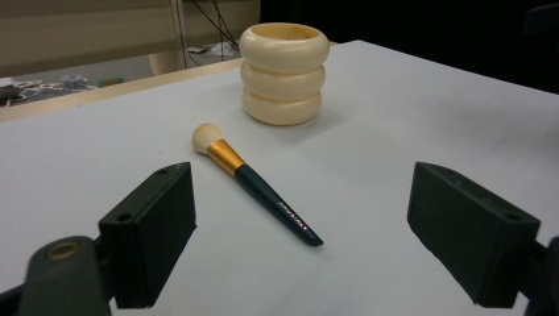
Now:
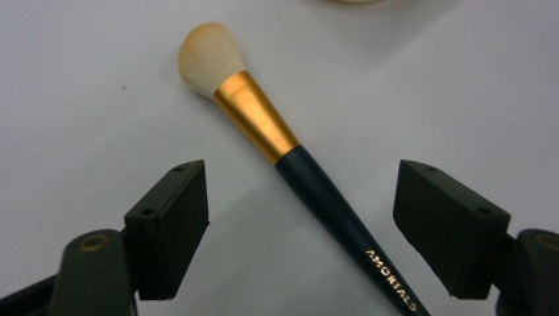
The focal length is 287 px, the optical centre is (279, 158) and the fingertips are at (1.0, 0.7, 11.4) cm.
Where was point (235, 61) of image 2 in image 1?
[218, 135]
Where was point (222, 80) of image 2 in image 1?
[211, 141]
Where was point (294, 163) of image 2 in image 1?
[246, 173]
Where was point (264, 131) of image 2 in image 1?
[229, 159]
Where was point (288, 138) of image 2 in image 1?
[241, 161]
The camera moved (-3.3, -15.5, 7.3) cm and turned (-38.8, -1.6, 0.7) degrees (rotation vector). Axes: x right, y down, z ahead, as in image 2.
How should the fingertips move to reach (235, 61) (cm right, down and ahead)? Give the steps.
Same point in image 1: (218, 135)
Lens distortion: small
With the camera's turn undone = (218, 135) rotated by (38.8, 1.6, -0.7) degrees = (204, -111)
Shift in y = -111 - 61 = -172 px
Pixels from centre = -111 - 158 = -269 px
Depth = (focal length * move down - pixels from centre * move ahead) / shift = (287 * (-15.5) - (-269) * 7.3) / (-172) = (-4448.5 - (-1963.7)) / (-172) = -2484.8 / (-172) = 14.4 cm
Right of the camera = (x - centre x) * depth / focal length = (235 - 279) * 14.4 / 287 = -2.2 cm
Down from the camera = (y - centre y) * depth / focal length = (61 - 158) * 14.4 / 287 = -4.9 cm
From the fingertips = (right, down, depth) - fingertips = (-2.2, -4.9, 14.4) - (1.0, 0.7, 11.4) = (-3.2, -5.6, 3.0) cm
Between the fingers? no
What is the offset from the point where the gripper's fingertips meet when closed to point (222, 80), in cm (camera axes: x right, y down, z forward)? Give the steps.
Same point in image 1: (211, 141)
Lens distortion: small
With the camera's turn undone = (211, 141) rotated by (38.8, 1.6, -0.7) degrees = (196, -100)
Shift in y = -100 - 80 = -180 px
Pixels from centre = -100 - 158 = -258 px
Depth = (focal length * move down - pixels from centre * move ahead) / shift = (287 * (-15.5) - (-258) * 7.3) / (-180) = (-4448.5 - (-1883.4)) / (-180) = -2565.1 / (-180) = 14.3 cm
Right of the camera = (x - centre x) * depth / focal length = (222 - 279) * 14.3 / 287 = -2.8 cm
Down from the camera = (y - centre y) * depth / focal length = (80 - 158) * 14.3 / 287 = -3.9 cm
From the fingertips = (right, down, depth) - fingertips = (-2.8, -3.9, 14.3) - (1.0, 0.7, 11.4) = (-3.8, -4.6, 2.9) cm
Between the fingers? no
